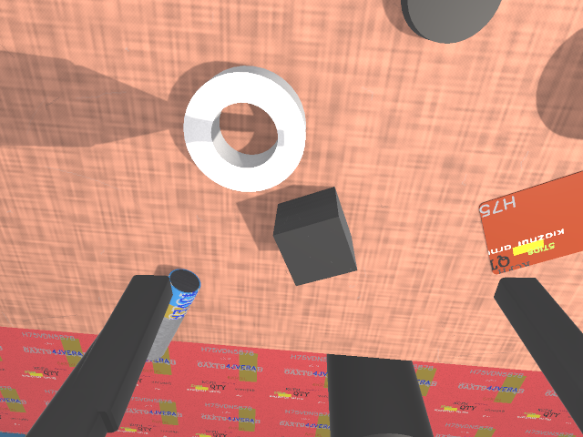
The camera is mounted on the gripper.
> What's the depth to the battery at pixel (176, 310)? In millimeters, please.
237 mm
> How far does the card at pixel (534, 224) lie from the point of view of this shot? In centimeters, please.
21.8 cm
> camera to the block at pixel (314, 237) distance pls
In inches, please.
7.4 in
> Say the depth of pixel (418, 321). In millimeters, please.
260 mm
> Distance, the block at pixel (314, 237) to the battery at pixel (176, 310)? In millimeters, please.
108 mm
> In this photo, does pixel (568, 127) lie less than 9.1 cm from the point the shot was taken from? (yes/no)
no
